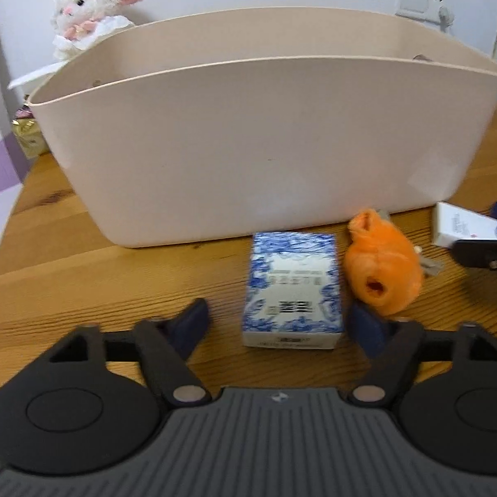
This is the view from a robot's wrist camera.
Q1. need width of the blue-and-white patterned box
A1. Approximately 4.7 cm.

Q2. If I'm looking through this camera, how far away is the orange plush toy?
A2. Approximately 15.6 cm.

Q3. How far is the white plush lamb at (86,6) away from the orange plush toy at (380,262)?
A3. Approximately 47.1 cm.

